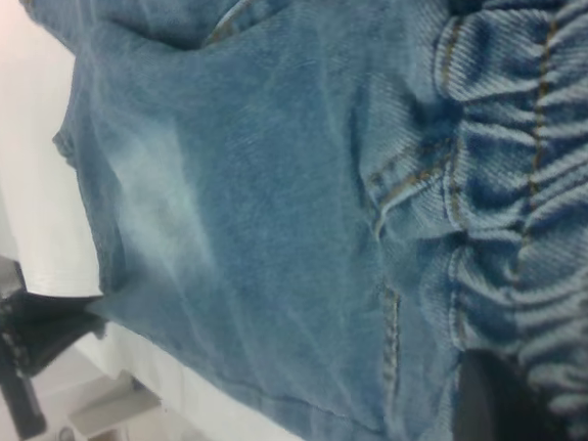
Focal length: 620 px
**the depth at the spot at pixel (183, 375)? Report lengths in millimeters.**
426 mm

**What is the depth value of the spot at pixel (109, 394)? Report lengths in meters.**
3.181 m

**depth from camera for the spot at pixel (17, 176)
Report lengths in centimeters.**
74.7 cm

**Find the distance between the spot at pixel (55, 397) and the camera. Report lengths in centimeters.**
298.6 cm

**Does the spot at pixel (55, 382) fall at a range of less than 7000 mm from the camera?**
yes

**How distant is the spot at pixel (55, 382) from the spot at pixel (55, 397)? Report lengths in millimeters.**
82 mm

